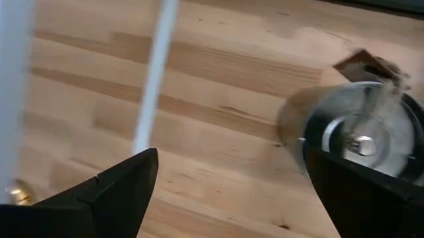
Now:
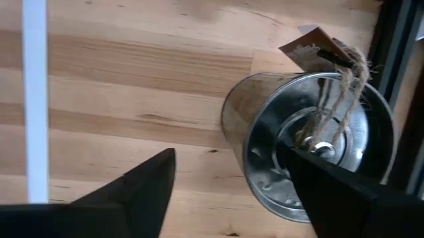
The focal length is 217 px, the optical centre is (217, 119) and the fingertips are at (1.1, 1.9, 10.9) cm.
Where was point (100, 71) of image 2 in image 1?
[197, 69]
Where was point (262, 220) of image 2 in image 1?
[313, 218]
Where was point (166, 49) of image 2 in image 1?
[250, 57]
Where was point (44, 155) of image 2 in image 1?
[147, 128]
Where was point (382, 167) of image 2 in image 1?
[423, 164]
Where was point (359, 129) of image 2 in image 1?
[402, 132]
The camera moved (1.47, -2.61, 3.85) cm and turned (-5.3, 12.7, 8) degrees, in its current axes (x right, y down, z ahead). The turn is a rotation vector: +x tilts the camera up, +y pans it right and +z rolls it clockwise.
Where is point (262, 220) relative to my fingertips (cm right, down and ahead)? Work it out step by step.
In image 1: (313, 218)
Lens distortion: small
Without the rotation = (313, 218) rotated by (5.3, -12.7, -8) degrees = (268, 179)
Parallax in y = 179 - 220 = -41 px
Pixels from centre = 179 - 119 = 60 px
Depth = (focal length * move down - pixels from centre * move ahead) / parallax = (217 * (-2.61) - 60 * 3.85) / (-41) = (-566.37 - 231) / (-41) = -797.37 / (-41) = 19.4 cm
Right of the camera = (x - centre x) * depth / focal length = (262 - 217) * 19.4 / 217 = 4.0 cm
Down from the camera = (y - centre y) * depth / focal length = (220 - 119) * 19.4 / 217 = 9.0 cm
Offset = (right, down, depth) - fingertips = (4.0, 9.0, 19.4) - (1.1, 1.9, 10.9) = (2.9, 7.1, 8.5) cm
Is that point where the fingertips would close? no
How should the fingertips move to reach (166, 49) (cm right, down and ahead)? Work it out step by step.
In image 1: (250, 57)
Lens distortion: small
Without the rotation = (250, 57) rotated by (5.3, -12.7, -8) degrees = (191, 34)
Parallax in x = 191 - 166 = 25 px
Pixels from centre = 191 - 217 = -26 px
Depth = (focal length * move right - pixels from centre * move ahead) / parallax = (217 * 1.47 - (-26) * 3.85) / 25 = (318.99 - (-100.1)) / 25 = 419.09 / 25 = 16.8 cm
Right of the camera = (x - centre x) * depth / focal length = (166 - 217) * 16.8 / 217 = -3.9 cm
Down from the camera = (y - centre y) * depth / focal length = (49 - 119) * 16.8 / 217 = -5.4 cm
Offset = (right, down, depth) - fingertips = (-3.9, -5.4, 16.8) - (1.1, 1.9, 10.9) = (-5.0, -7.3, 5.9) cm
Is that point where the fingertips would close? no
